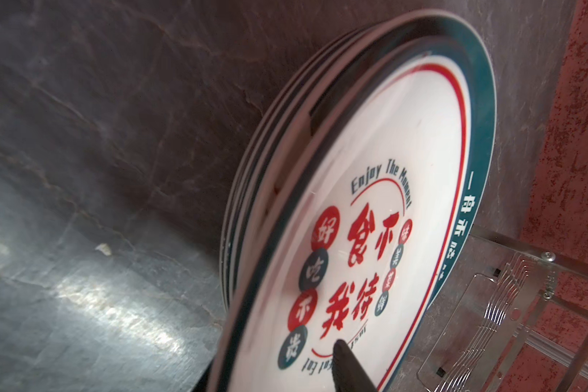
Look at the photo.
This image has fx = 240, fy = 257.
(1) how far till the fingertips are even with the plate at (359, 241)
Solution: 0.042 metres
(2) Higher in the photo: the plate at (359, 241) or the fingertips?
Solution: the plate at (359, 241)
